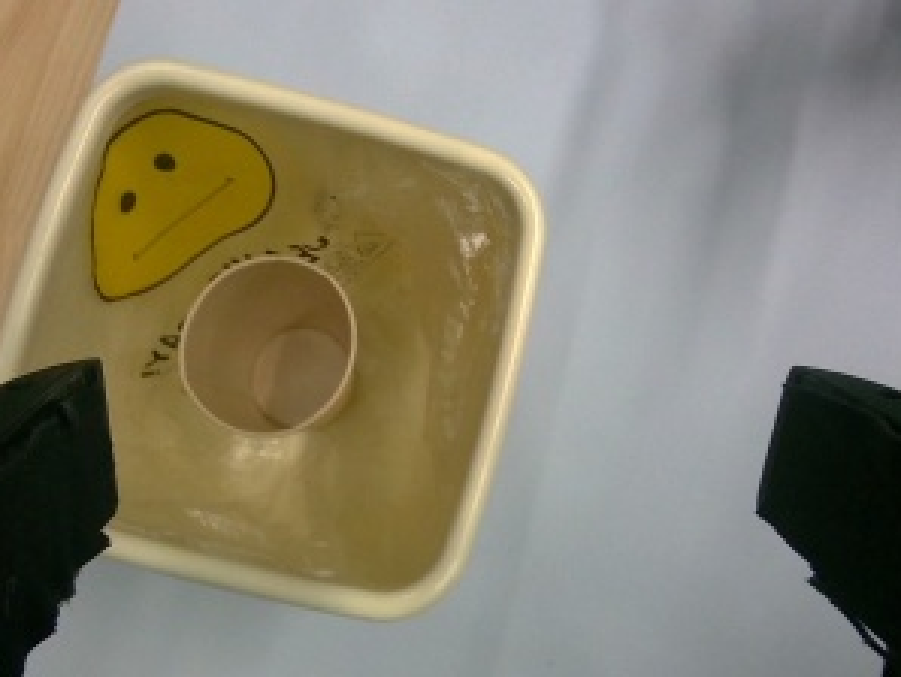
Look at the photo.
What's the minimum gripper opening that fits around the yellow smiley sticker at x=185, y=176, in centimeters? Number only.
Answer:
6.6
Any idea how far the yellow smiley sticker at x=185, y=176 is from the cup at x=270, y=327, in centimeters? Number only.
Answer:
10.0
